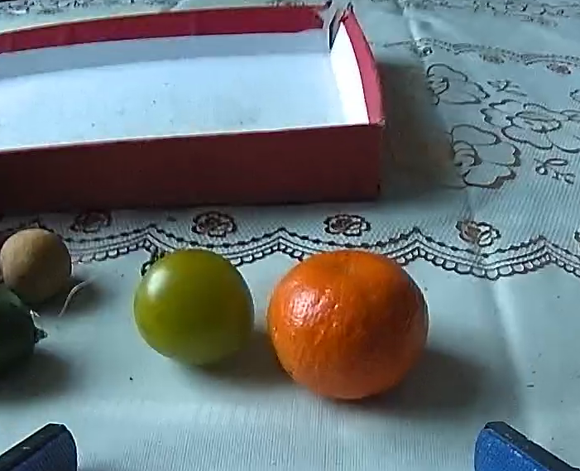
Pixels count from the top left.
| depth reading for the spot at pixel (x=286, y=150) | 24.2 centimeters |
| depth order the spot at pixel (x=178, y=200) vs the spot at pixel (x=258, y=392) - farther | The spot at pixel (x=178, y=200) |
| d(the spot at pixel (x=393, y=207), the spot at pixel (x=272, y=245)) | 5.6 centimeters |
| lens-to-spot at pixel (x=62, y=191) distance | 24.7 centimeters |
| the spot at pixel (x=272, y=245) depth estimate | 23.6 centimeters |
